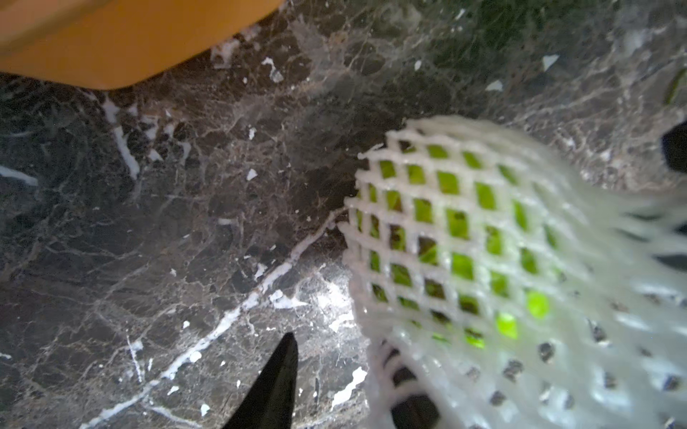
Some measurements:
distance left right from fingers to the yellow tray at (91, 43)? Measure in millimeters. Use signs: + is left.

78

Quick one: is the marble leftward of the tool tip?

yes

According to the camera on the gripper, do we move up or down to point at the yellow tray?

up

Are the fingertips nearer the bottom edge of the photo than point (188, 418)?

no

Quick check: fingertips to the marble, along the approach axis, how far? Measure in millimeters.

49

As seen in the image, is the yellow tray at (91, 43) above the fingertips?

yes

